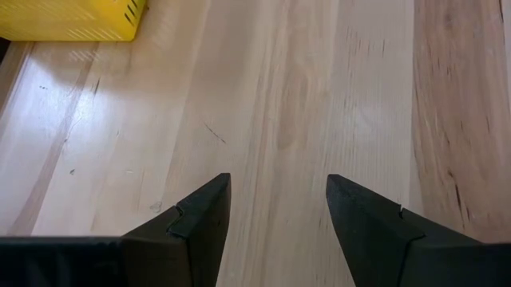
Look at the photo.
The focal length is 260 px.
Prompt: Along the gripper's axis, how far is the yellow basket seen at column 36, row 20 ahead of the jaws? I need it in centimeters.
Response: 10.0 cm.

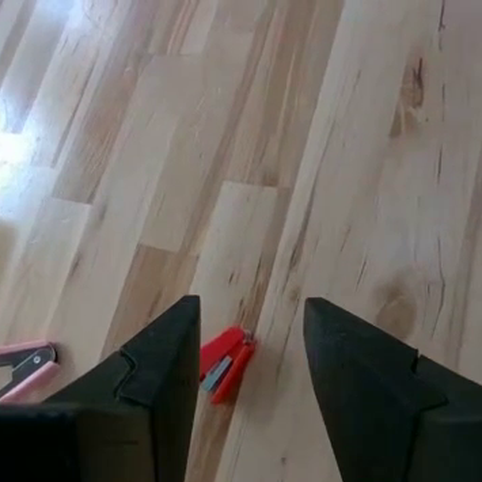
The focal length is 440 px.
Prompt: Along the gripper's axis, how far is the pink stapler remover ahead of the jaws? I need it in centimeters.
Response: 13.1 cm.

